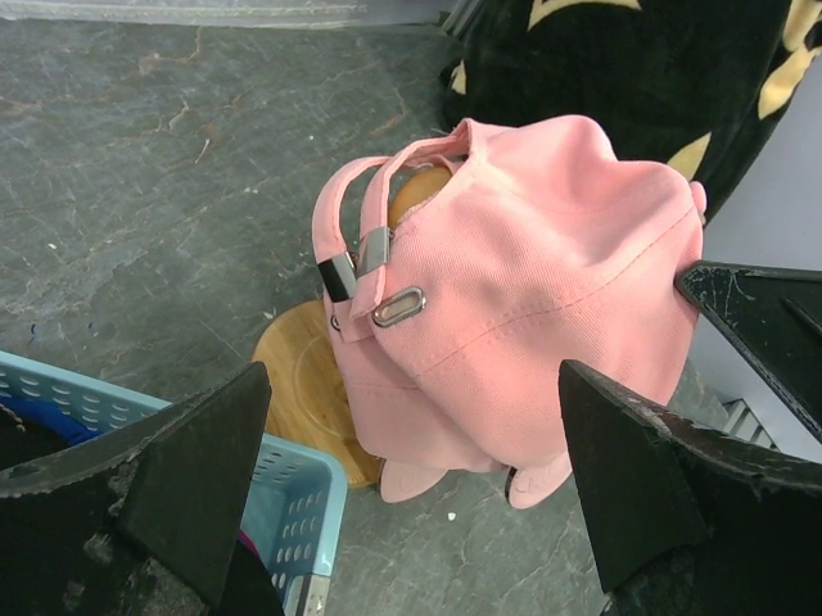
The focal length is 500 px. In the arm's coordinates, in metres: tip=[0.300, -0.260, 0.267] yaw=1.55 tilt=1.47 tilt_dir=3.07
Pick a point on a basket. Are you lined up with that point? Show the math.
Basket: at (292, 519)
Where the gripper would land if lowered vertically: (238, 517)
Offset right in the picture ≈ 0.029 m
Offset up in the picture ≈ -0.003 m
Picture right, in the arm's axes = (cos(yaw), sin(yaw)) = (cos(1.55), sin(1.55)) = (0.021, 1.000)
Picture up, in the arm's axes = (-sin(yaw), cos(yaw)) = (-1.000, 0.021)
Move = offset right · picture right + offset up · picture up = 0.029 · (0.021, 1.000) + (-0.003) · (-1.000, 0.021) = (0.004, 0.029) m
Target = tip + move = (0.300, -0.260) + (0.004, 0.029) = (0.304, -0.231) m
Distance to move = √(0.004² + 0.029²) = 0.029 m
Lined up (within 0.02 m)? 0.029 ≥ 0.02, so no
